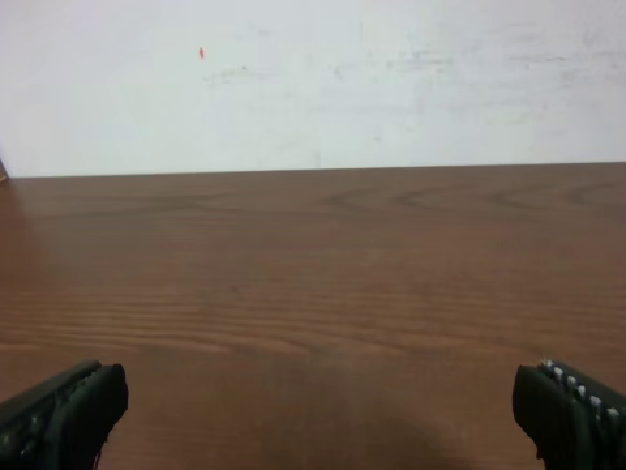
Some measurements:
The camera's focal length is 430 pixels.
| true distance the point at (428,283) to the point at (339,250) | 10 centimeters |
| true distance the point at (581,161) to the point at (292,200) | 41 centimeters |
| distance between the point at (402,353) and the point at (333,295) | 9 centimeters |
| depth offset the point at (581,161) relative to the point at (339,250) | 14 centimeters |
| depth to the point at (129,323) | 37 centimeters |
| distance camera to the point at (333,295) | 38 centimeters |
